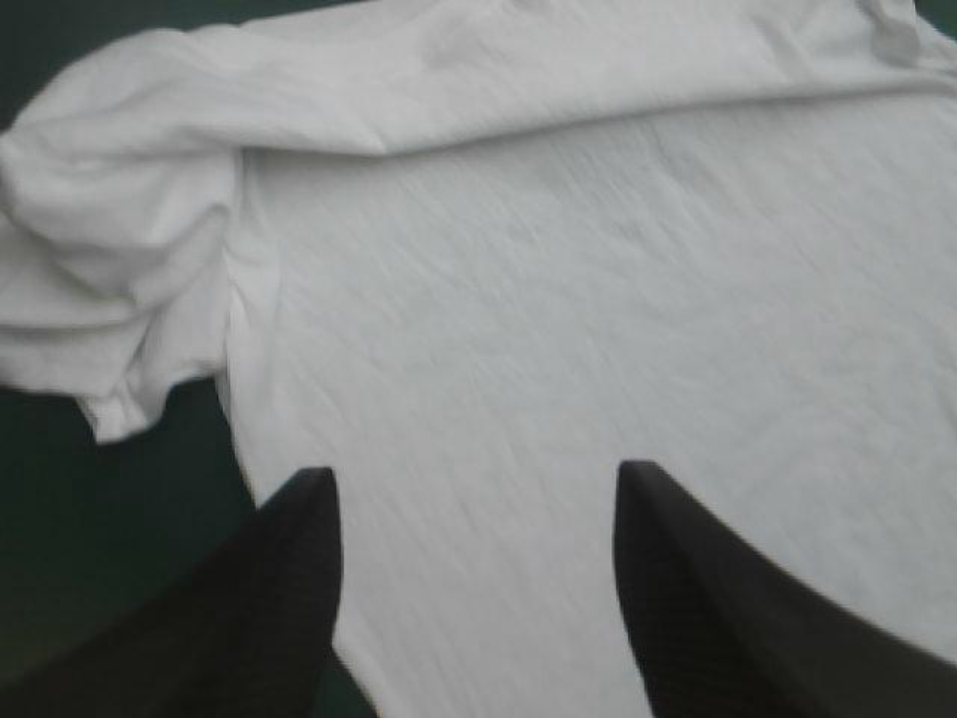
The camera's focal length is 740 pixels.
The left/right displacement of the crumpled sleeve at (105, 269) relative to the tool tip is 0.156 m to the left.
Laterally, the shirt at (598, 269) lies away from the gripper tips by 0.062 m to the right.
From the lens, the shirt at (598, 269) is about 0.358 m away.
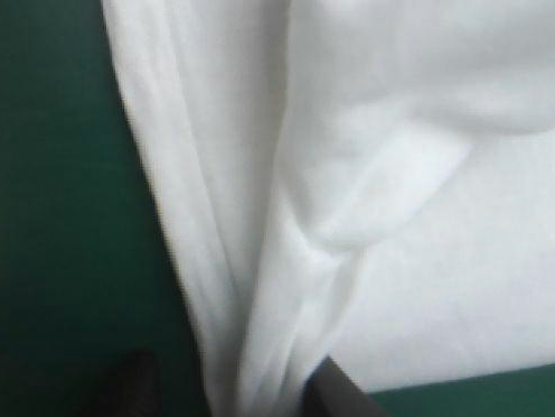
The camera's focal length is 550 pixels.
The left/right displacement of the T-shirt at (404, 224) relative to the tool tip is 0.036 m to the right.
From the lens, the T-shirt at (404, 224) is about 0.113 m away.
